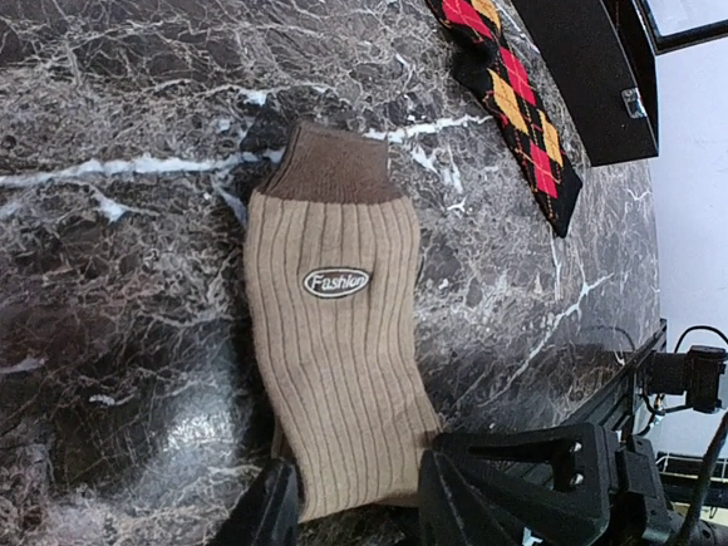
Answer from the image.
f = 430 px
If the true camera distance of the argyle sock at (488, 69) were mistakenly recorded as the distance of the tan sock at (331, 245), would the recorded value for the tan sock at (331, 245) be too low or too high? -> too high
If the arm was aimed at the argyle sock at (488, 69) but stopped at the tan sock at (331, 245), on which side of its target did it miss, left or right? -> left
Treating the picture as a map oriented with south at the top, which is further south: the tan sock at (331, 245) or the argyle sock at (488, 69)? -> the argyle sock
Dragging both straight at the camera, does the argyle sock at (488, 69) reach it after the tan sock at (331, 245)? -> yes
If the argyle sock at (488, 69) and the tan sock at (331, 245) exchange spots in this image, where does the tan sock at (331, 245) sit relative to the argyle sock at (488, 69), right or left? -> right
